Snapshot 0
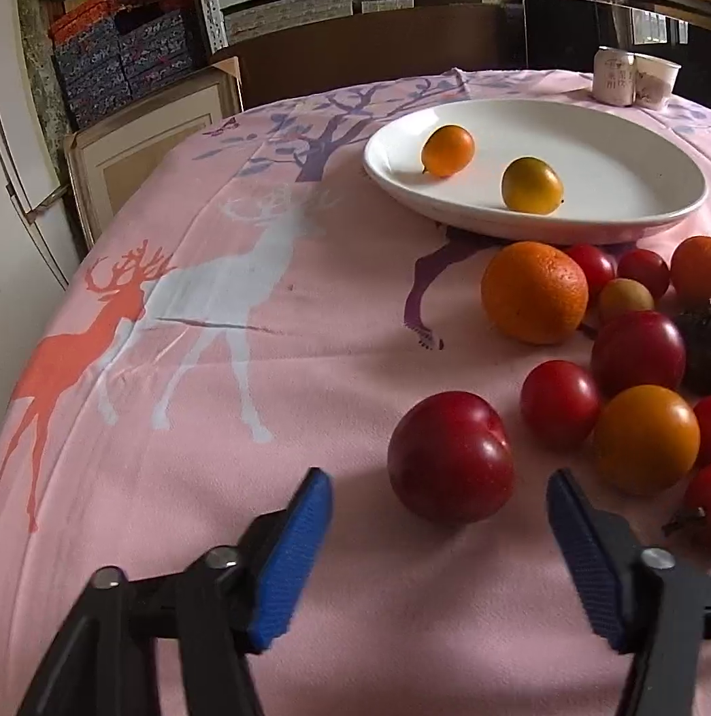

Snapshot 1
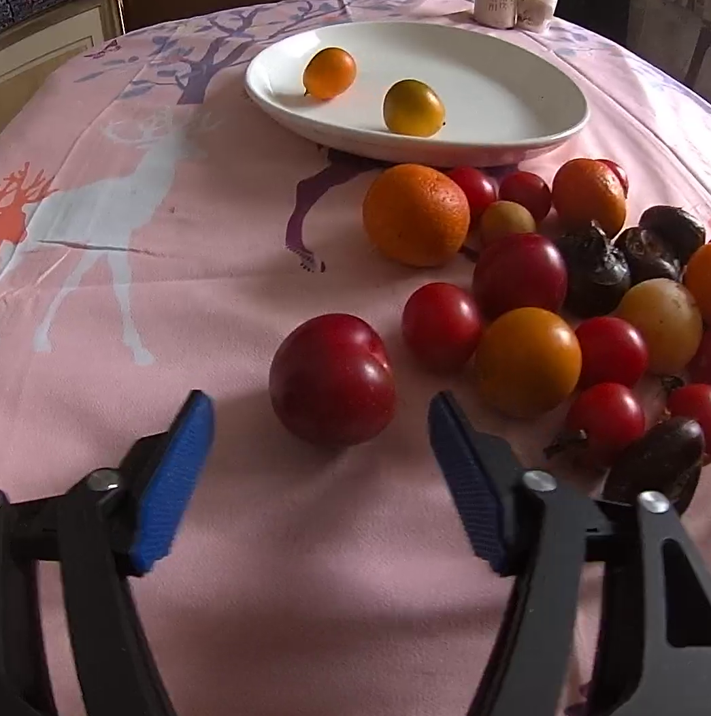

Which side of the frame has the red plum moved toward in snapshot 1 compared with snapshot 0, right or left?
left
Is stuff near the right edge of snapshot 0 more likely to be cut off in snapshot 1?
no
